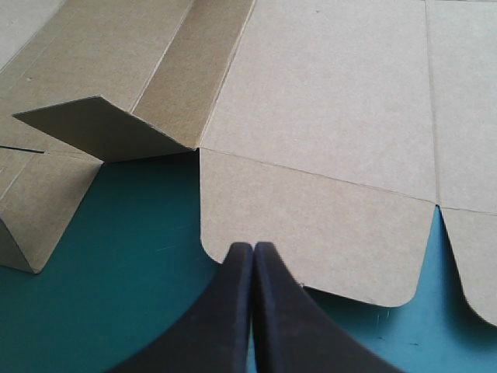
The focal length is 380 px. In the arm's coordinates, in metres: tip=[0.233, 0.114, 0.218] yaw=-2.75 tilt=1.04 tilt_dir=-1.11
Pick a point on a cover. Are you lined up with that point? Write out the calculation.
Cover: pixel (311, 221)
Spot straight below the gripper: (275, 365)
Gap right in the picture ≈ 0.029 m
Gap up in the picture ≈ 0.092 m
Picture right, in the arm's axes = (cos(yaw), sin(yaw)) = (cos(-2.75), sin(-2.75)) = (-0.924, -0.382)
Picture up, in the arm's axes = (-sin(yaw), cos(yaw)) = (0.382, -0.924)
Move = gap right * picture right + gap up * picture up = 0.029 * (-0.924, -0.382) + 0.092 * (0.382, -0.924) = (0.008, -0.096) m
Target = tip + move = (0.233, 0.114) + (0.008, -0.096) = (0.241, 0.018) m
Length of the move = sqrt(0.008^2 + (-0.096)^2) = 0.096 m
Lined up (within 0.02 m)? 0.096 >= 0.02, so no
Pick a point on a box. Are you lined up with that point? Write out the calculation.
Box: pixel (327, 93)
Spot straight below the gripper: (275, 365)
Gap right in the picture ≈ 0.057 m
Gap up in the picture ≈ 0.229 m
Picture right, in the arm's axes = (cos(yaw), sin(yaw)) = (cos(-2.75), sin(-2.75)) = (-0.924, -0.382)
Picture up, in the arm's axes = (-sin(yaw), cos(yaw)) = (0.382, -0.924)
Move = gap right * picture right + gap up * picture up = 0.057 * (-0.924, -0.382) + 0.229 * (0.382, -0.924) = (0.035, -0.233) m
Target = tip + move = (0.233, 0.114) + (0.035, -0.233) = (0.268, -0.119) m
Length of the move = sqrt(0.035^2 + (-0.233)^2) = 0.236 m
Lined up (within 0.02 m)? 0.236 >= 0.02, so no
